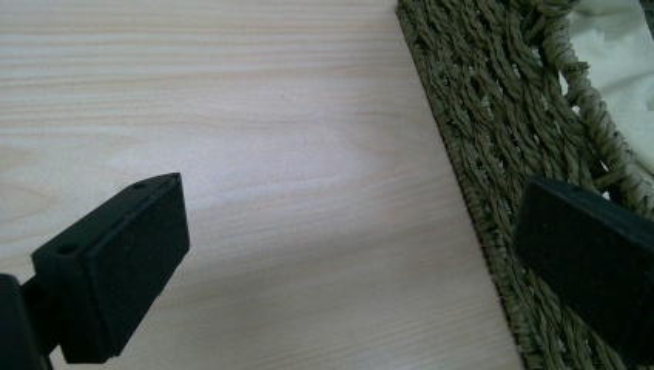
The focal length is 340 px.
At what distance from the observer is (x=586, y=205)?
0.070 m

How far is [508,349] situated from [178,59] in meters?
0.206

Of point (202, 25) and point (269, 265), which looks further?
point (202, 25)

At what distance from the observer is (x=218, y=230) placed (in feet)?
0.459

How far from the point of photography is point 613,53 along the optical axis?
0.686 feet

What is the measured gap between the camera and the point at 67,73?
0.487 ft

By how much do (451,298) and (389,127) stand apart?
0.089 meters

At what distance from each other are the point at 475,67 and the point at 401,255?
0.093 m

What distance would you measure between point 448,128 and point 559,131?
57 mm

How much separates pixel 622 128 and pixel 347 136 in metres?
0.146

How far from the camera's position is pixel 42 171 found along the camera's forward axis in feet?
0.435

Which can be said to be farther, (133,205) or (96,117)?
(96,117)

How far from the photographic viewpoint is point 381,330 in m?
0.141

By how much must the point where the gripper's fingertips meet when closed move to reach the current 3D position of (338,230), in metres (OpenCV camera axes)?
(-0.005, 0.018, 0.040)

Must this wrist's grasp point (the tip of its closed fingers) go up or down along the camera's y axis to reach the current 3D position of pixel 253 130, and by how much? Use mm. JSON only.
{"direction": "up", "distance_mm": 28}

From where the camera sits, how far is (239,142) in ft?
0.509

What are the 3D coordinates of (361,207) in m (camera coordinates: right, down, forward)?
(0.016, 0.010, 0.158)

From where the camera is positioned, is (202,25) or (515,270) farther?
(202,25)

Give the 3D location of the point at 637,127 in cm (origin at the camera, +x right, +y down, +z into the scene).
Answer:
(16.5, -3.1, 17.7)

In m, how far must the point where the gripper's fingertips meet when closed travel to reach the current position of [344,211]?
0.045

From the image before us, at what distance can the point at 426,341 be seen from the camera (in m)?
0.143

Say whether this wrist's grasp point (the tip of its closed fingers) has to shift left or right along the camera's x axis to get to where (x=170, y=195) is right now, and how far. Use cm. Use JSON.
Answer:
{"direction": "left", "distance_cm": 4.8}

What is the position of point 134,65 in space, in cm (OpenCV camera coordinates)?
(-9.1, -5.7, 15.7)

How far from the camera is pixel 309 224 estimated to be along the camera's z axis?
0.490 feet

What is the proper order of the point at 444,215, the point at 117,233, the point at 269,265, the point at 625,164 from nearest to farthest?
the point at 117,233 < the point at 625,164 < the point at 269,265 < the point at 444,215

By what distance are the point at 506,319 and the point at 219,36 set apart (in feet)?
0.649

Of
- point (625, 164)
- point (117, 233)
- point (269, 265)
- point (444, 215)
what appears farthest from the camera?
point (444, 215)
